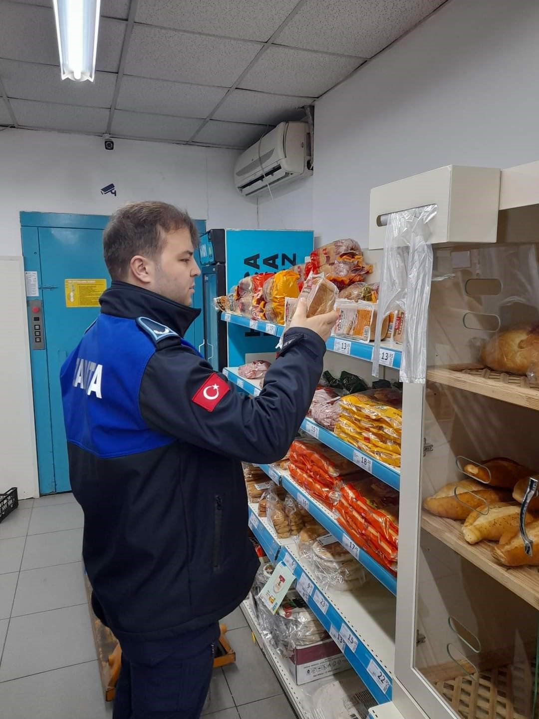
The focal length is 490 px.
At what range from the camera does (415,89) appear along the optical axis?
7.47 ft

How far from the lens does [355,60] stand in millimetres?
2605

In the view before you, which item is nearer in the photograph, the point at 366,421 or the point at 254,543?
the point at 366,421

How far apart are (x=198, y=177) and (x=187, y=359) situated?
3.76 metres

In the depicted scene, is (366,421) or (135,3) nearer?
(366,421)

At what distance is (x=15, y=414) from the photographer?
4.35m

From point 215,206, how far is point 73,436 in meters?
3.58

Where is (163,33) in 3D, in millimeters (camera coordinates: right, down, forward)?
(-504, -1559, 2326)

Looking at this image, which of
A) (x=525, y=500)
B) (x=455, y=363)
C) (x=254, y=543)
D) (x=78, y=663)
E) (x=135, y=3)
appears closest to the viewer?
(x=525, y=500)

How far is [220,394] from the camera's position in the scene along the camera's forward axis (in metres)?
1.25

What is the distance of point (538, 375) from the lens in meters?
0.99

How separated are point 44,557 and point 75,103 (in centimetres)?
321

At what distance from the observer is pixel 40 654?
2561 mm

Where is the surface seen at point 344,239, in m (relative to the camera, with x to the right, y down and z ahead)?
(0.40, -0.63, 2.58)

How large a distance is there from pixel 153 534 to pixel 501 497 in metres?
0.92

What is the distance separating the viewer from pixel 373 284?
2141 millimetres

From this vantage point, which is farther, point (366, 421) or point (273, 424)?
point (366, 421)

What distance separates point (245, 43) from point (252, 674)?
10.2ft

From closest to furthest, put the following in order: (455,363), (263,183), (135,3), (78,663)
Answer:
(455,363) < (135,3) < (78,663) < (263,183)

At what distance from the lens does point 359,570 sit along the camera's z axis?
2.06m

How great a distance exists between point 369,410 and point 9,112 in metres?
3.54

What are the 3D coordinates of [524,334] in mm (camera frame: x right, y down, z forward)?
(566, -56, 1080)

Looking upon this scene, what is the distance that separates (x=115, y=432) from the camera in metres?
1.34
